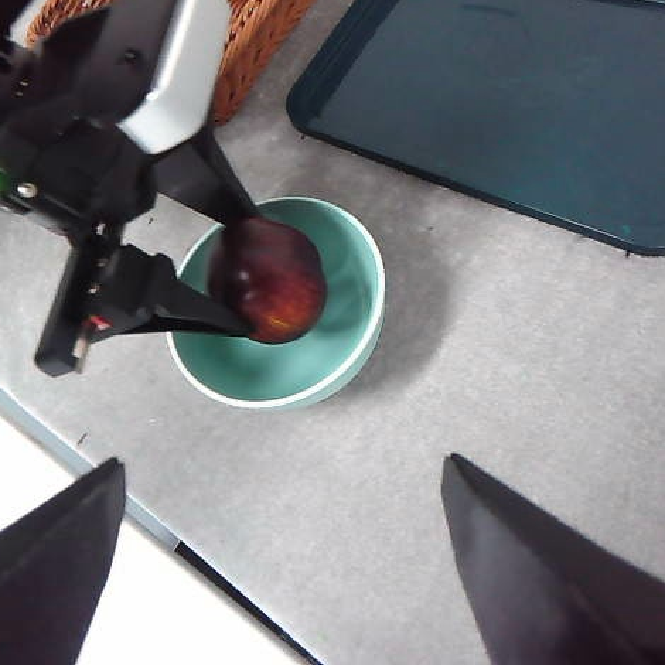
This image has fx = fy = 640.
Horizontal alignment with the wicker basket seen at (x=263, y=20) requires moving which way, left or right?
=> left
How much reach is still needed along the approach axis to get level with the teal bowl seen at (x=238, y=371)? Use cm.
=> 21.7 centimetres
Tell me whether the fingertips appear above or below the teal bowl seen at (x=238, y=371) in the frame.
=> below
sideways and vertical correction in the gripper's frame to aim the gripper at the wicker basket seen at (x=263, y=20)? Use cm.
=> left 1.2 centimetres, up 10.5 centimetres
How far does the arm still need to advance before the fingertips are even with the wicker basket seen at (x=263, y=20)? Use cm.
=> 35.1 centimetres
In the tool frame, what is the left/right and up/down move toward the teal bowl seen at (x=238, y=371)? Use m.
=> left 0.025 metres, down 0.081 metres
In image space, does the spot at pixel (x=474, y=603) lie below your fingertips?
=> yes
